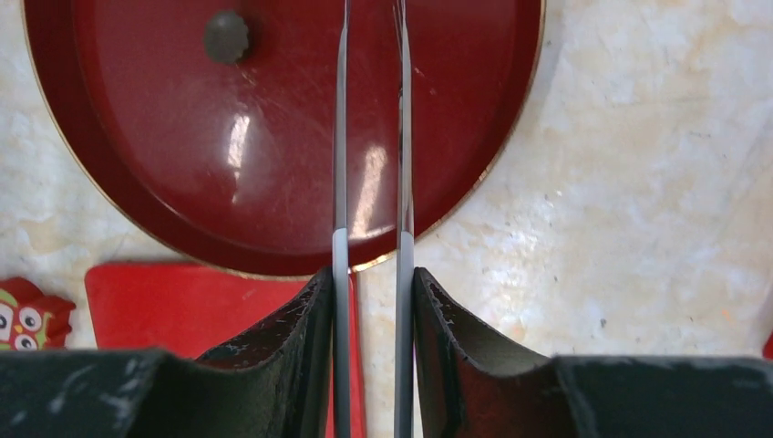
Input: Suppose two copies of the red board at (178,307) slid sideways at the same speed in opposite directions. Which way, right or left, is the one that exits the photo last going?
Output: right
Input: After a top-bottom mirror of this image, would the part of the red tray at (197,134) sit in the right or left half?
Output: left
Input: If you stood beside the camera facing the same way as the lens, which side is the red tray at (197,134) on, right or left?
Output: left
Input: If only the right half of the picture were kept, would the part of the red board at (178,307) be cropped out?
Output: yes
